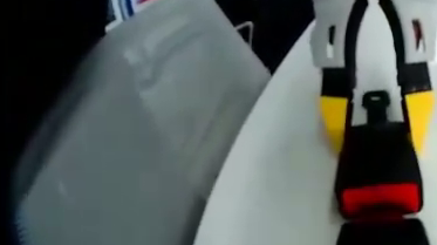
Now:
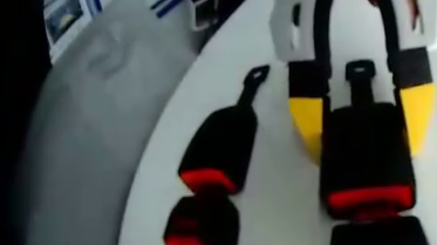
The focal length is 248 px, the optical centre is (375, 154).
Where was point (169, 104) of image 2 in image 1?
[250, 119]
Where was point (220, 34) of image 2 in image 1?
[295, 55]
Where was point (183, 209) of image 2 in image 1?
[359, 239]
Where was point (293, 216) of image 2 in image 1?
out of view
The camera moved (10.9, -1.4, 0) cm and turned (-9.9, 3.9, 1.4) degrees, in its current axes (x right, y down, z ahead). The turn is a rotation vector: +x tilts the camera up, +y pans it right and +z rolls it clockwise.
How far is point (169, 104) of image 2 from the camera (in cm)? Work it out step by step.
In image 1: (250, 119)
Lens distortion: too large to triangulate
Depth by eye ~ 23.6 cm
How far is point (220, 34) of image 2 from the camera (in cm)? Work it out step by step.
In image 1: (295, 55)
Lens distortion: too large to triangulate
Depth by eye ~ 33.9 cm
